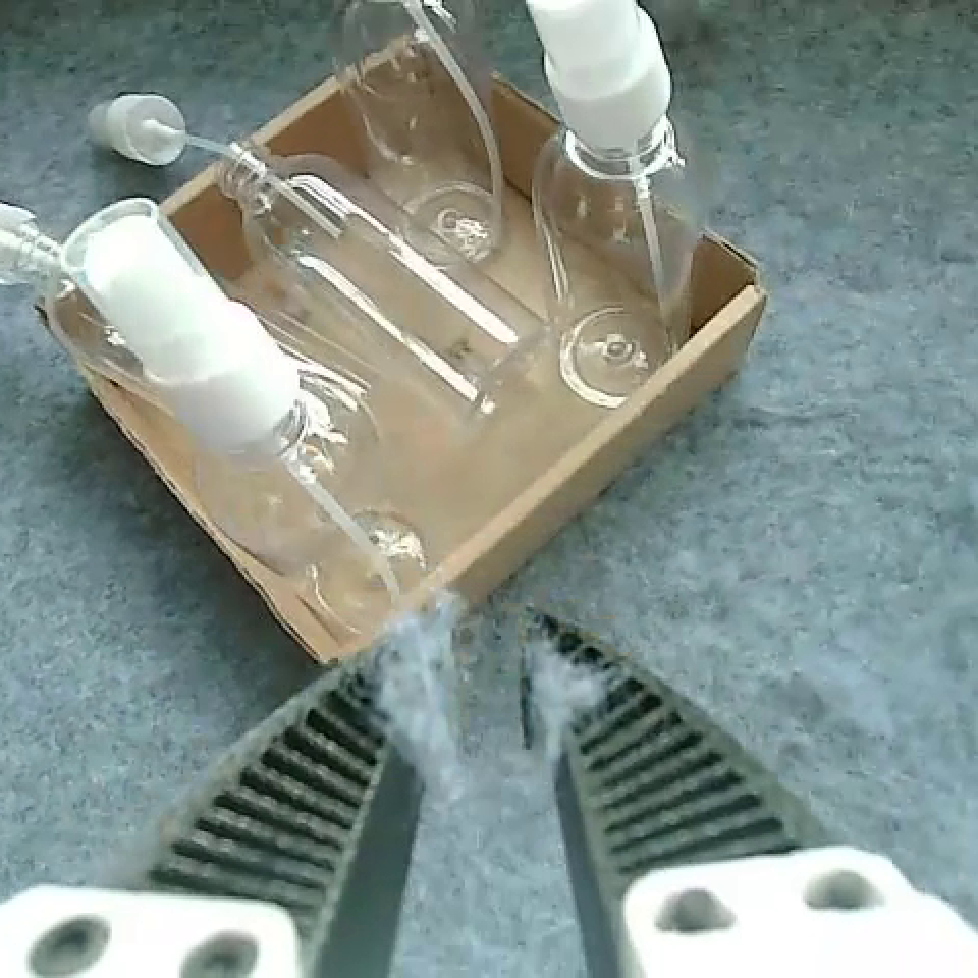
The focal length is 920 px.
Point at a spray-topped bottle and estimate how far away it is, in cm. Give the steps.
Location: (371, 280)
Opposite edges: (281, 279), (359, 177)
Size in pixels = sqrt((359 - 281)**2 + (279 - 177)**2) = 128 px
Actual size ~ 4.6 cm
Distance from the camera = focal length * actual size / size in pixels = 920 * 4.6 / 128 = 33.1 cm
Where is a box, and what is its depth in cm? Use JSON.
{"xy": [481, 487], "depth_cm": 28.0}
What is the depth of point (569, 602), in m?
0.264
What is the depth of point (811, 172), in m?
0.307
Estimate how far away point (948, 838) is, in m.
0.231
